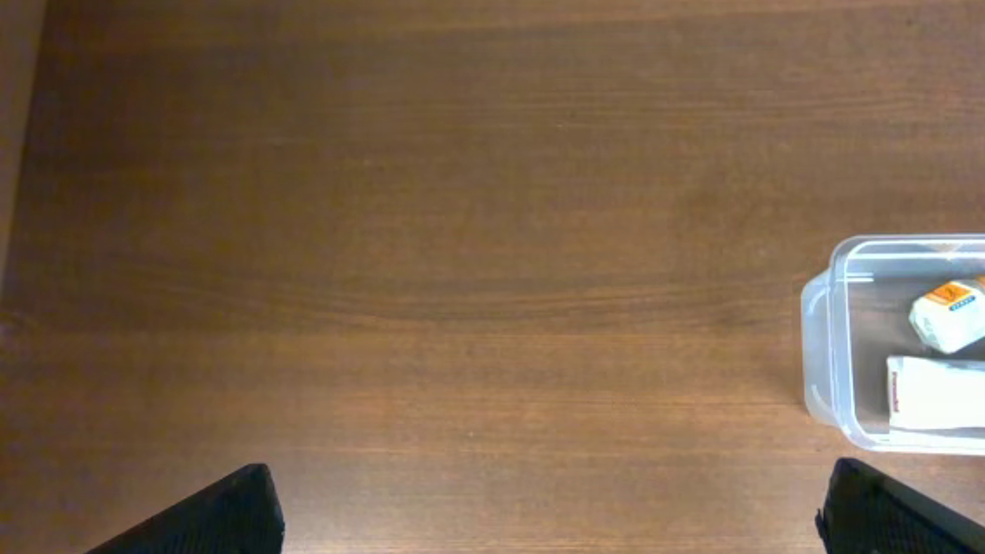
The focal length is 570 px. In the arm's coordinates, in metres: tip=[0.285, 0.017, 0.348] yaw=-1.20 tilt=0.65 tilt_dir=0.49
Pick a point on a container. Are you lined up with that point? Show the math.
Container: at (878, 336)
Spot straight below the gripper: (598, 419)
Offset right in the image ≈ 0.218 m
Offset up in the image ≈ 0.065 m
Image right, in the arm's axes = (cos(yaw), sin(yaw)) = (cos(-1.20), sin(-1.20)) = (0.362, -0.932)
Image up, in the arm's axes = (-sin(yaw), cos(yaw)) = (0.932, 0.362)
Move = offset right * image right + offset up * image up = 0.218 * (0.362, -0.932) + 0.065 * (0.932, 0.362) = (0.139, -0.180) m
Target = tip + move = (0.285, 0.017) + (0.139, -0.180) = (0.424, -0.163) m
Length of the move = sqrt(0.139^2 + (-0.180)^2) = 0.227 m
Lined up (within 0.02 m)? 0.227 >= 0.02, so no
